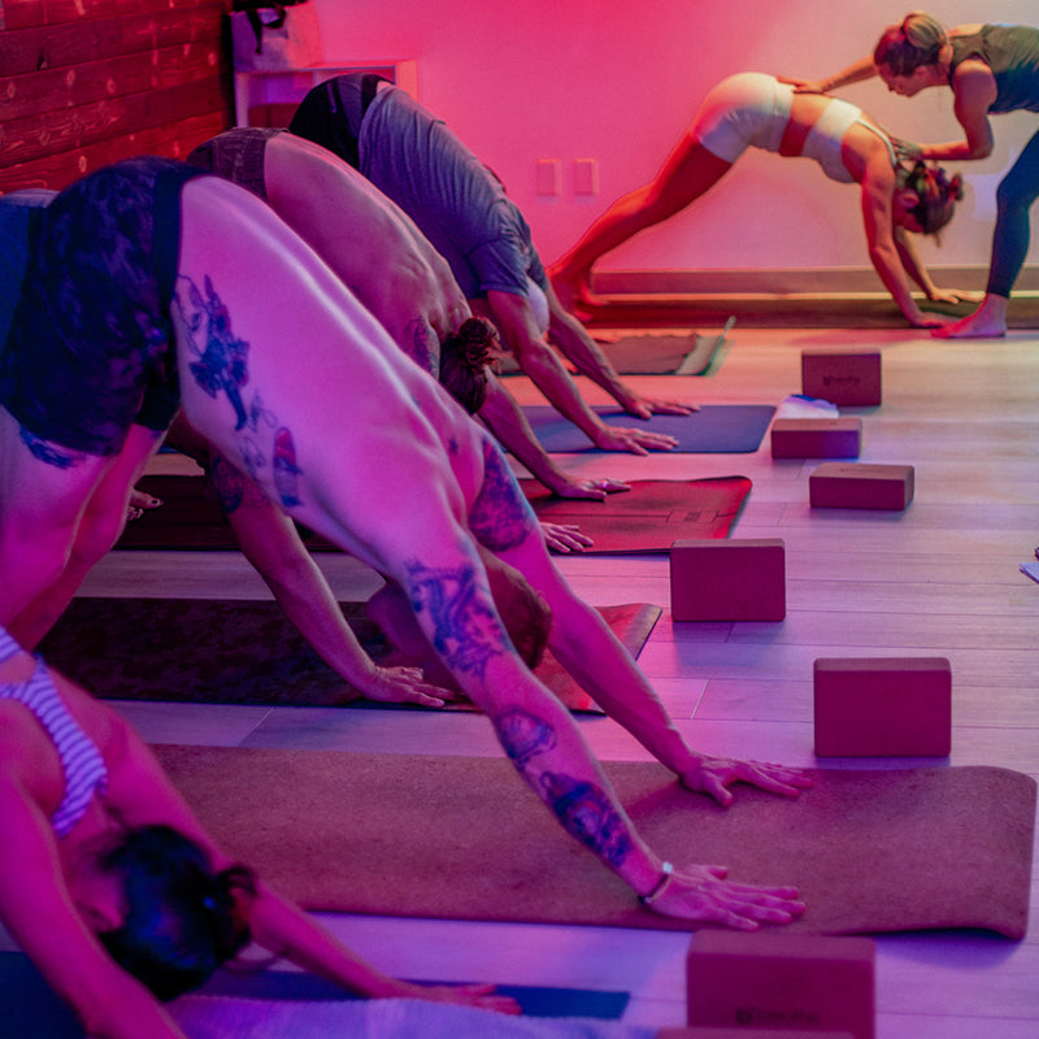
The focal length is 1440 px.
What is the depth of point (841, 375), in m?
5.340
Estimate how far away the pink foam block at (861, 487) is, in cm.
403.5
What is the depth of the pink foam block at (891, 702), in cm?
250.6
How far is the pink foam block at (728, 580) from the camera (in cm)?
320.9
